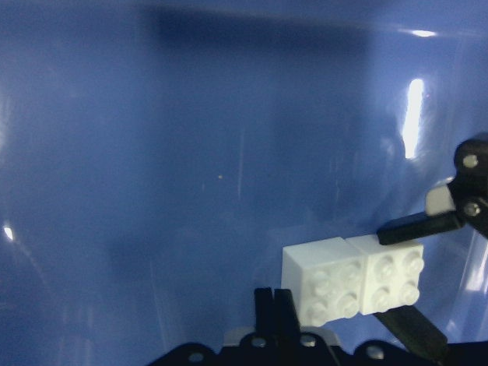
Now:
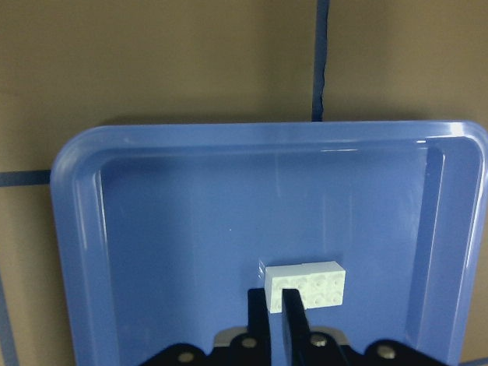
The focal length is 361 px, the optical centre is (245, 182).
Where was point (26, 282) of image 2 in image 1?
out of view
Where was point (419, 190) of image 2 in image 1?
out of view
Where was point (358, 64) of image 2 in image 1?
out of view
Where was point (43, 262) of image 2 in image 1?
out of view
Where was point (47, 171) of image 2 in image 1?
out of view
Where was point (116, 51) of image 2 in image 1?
out of view
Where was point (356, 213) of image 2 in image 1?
[431, 148]
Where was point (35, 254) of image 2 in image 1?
out of view
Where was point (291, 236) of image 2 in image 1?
[328, 188]
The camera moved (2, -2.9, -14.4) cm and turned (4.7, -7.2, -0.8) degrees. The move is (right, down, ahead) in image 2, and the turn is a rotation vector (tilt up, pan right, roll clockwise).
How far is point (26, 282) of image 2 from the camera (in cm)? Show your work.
In image 1: out of view, so can't triangulate
Estimated depth: about 26.2 cm
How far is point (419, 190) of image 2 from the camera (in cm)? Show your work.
In image 1: out of view, so can't triangulate
Estimated depth: about 32.4 cm
